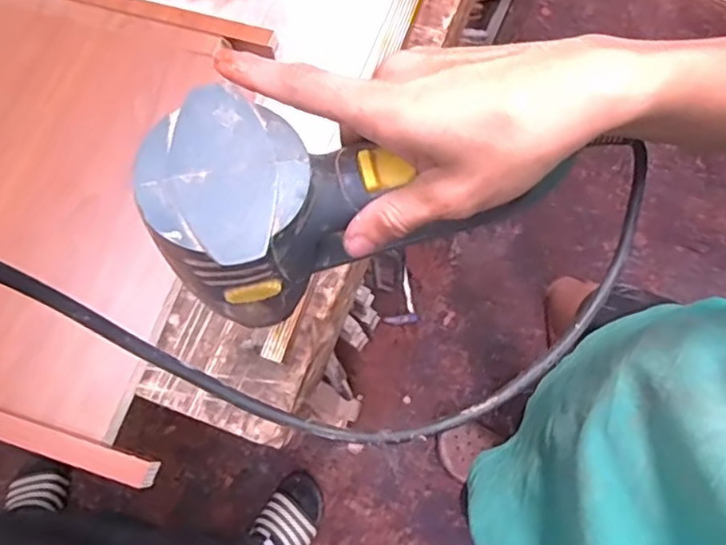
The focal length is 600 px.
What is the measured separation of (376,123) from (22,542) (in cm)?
70.9

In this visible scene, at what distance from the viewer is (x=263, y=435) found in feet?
1.691

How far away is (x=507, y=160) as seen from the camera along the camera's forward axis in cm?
23.7

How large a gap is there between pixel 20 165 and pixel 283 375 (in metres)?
0.319

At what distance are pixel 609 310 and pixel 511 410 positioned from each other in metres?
0.695

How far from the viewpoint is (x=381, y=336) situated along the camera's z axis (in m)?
1.347

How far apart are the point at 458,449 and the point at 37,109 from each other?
0.977 meters

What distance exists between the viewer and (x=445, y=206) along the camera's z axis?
0.843 ft

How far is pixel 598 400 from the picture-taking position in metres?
0.430

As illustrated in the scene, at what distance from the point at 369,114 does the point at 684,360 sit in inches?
11.20

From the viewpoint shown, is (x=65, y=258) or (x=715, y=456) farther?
(x=65, y=258)

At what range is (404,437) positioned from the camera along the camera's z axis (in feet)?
0.982

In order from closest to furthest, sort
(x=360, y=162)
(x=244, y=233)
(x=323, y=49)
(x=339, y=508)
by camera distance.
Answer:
(x=244, y=233) → (x=360, y=162) → (x=323, y=49) → (x=339, y=508)

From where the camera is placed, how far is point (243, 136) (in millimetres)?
256

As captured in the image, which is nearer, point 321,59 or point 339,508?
point 321,59

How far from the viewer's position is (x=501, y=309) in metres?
1.356

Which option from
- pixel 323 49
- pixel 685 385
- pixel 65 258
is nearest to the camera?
pixel 685 385

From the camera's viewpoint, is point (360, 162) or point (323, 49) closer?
point (360, 162)

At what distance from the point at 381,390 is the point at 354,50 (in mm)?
850

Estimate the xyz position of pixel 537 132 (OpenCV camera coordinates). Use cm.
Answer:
(7.0, -5.6, 23.2)

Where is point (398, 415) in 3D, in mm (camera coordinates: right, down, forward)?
(79, 296, 1293)

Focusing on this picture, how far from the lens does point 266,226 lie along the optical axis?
0.816ft

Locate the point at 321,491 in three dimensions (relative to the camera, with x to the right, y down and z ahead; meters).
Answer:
(-0.078, 0.439, 1.284)
